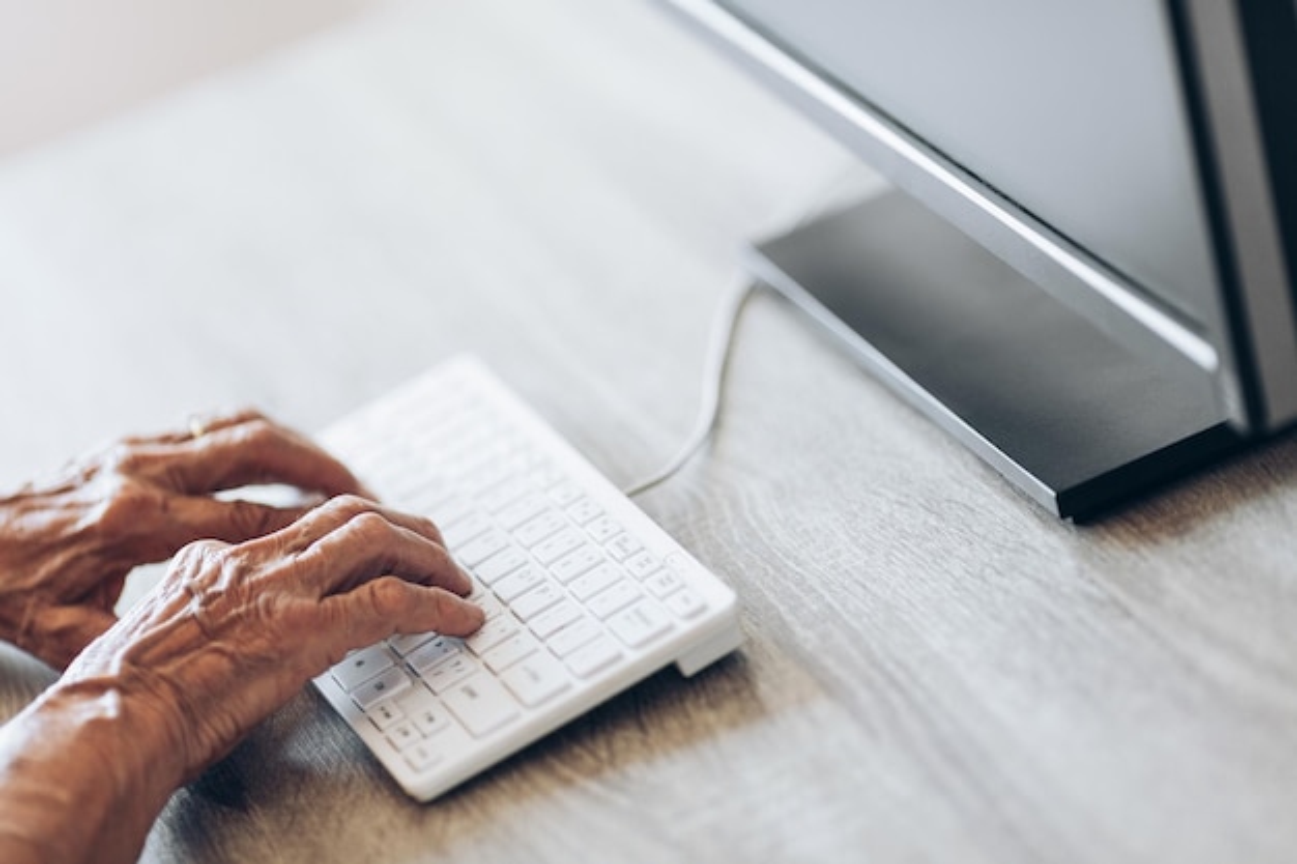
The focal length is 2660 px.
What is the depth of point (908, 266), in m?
1.20
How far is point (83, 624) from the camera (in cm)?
113.3
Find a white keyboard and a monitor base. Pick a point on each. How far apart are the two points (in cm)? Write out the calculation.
White keyboard: at (527, 583), depth ≈ 106.7 cm
Monitor base: at (997, 355), depth ≈ 112.1 cm
Gap in the image plane ≈ 21.7 cm
Depth gap = 112.1 − 106.7 = 5.4 cm
Straight-line distance = √(gap in the image plane² + depth gap²) = √(21.7² + 5.4²) = 22.4 cm
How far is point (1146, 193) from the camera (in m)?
0.94
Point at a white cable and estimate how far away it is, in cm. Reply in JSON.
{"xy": [709, 388], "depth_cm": 119.3}
